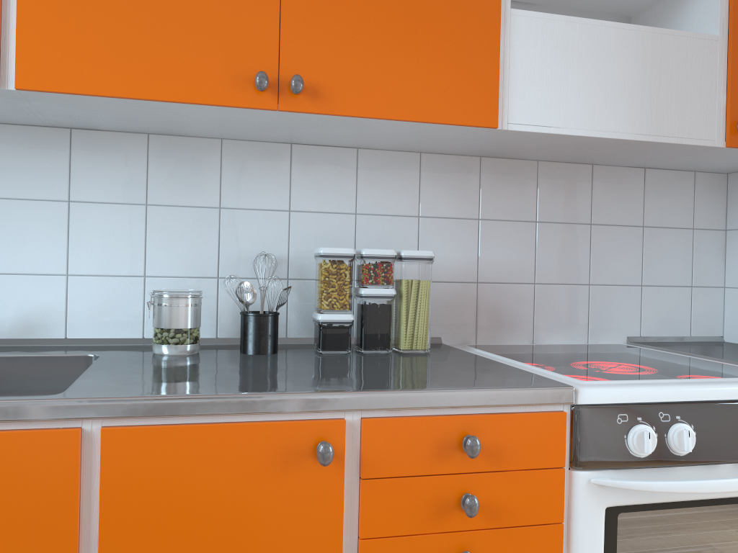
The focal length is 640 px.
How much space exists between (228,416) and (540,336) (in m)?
1.17

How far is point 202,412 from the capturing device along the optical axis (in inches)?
41.0

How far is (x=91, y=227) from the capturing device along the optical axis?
1.63 metres

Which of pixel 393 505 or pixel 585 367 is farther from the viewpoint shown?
pixel 585 367

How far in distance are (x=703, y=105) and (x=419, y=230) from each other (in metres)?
0.80

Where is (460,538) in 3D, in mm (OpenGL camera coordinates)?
(200, -486, -1151)

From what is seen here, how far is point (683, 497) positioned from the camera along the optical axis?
1262mm

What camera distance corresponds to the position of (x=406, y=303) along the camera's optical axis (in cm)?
161

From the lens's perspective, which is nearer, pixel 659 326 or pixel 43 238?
pixel 43 238

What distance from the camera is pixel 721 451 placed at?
1261 mm

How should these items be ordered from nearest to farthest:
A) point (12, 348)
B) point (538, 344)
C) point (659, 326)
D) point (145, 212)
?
point (12, 348) < point (145, 212) < point (538, 344) < point (659, 326)

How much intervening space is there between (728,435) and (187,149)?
4.62ft

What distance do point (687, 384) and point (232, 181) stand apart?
1176 millimetres

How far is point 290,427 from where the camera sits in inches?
42.3

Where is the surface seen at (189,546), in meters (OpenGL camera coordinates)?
(-0.26, -0.45, -1.04)

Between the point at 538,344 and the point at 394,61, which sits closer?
the point at 394,61

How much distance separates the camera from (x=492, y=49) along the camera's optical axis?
1.49 meters

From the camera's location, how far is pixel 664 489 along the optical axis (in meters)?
1.20

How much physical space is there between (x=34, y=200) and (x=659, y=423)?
151 cm

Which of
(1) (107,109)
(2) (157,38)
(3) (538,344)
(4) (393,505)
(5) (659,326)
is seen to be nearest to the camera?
(4) (393,505)

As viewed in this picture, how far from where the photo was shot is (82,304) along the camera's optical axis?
1.62 meters

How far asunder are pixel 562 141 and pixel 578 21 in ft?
0.94

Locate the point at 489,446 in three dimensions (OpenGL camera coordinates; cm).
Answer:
(25, -32, -116)
